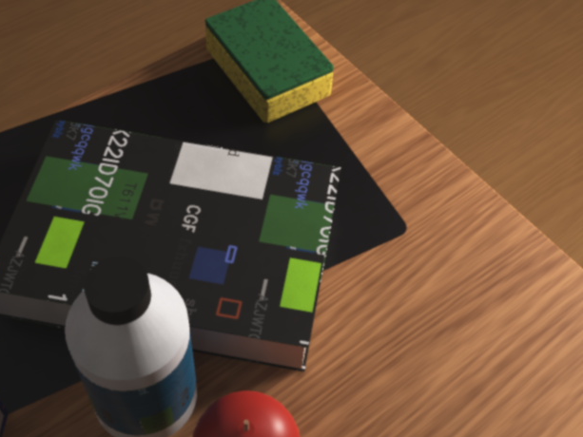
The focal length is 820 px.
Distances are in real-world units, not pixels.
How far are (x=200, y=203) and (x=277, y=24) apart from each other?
180mm

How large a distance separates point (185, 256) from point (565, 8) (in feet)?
5.42

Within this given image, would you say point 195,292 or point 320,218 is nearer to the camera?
point 195,292

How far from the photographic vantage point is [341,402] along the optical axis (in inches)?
19.51

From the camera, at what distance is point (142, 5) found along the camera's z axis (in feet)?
6.08

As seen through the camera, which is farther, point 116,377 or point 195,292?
point 195,292

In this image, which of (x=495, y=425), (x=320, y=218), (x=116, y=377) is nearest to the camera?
(x=116, y=377)

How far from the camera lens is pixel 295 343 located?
47.7cm

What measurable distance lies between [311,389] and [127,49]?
55.23 inches

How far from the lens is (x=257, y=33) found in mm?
625

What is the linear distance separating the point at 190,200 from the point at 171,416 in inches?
5.60

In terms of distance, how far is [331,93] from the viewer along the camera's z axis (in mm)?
638

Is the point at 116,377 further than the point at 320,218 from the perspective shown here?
No

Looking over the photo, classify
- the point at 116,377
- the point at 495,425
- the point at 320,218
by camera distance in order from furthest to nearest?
the point at 320,218 > the point at 495,425 > the point at 116,377

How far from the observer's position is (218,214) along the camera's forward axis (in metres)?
0.53

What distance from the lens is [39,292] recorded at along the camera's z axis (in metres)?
0.49

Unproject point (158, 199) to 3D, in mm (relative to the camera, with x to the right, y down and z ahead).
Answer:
(-86, -12, 530)

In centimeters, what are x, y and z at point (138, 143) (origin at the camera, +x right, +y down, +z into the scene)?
(-10.4, -5.0, 55.6)

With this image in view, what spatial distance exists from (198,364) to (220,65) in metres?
0.25

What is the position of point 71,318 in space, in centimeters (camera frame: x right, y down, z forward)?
(-11.0, 5.0, 41.0)

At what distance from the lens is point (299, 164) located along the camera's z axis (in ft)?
1.81

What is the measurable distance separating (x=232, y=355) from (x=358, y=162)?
0.583 feet

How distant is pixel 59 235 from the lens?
0.51 metres
